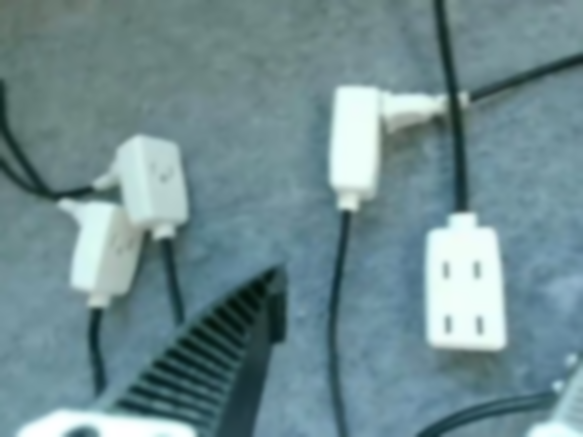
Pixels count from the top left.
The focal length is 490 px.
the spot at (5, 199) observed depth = 0.382 m
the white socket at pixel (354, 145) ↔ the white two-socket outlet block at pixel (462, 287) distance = 0.084 m
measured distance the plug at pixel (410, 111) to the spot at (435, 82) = 0.031 m
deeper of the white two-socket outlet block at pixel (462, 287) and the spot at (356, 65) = the spot at (356, 65)
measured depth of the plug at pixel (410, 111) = 0.252 m
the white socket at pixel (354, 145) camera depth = 0.243 m
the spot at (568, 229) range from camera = 0.216 m
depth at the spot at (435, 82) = 0.268 m
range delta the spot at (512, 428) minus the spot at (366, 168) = -0.037 m
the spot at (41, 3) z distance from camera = 0.434 m
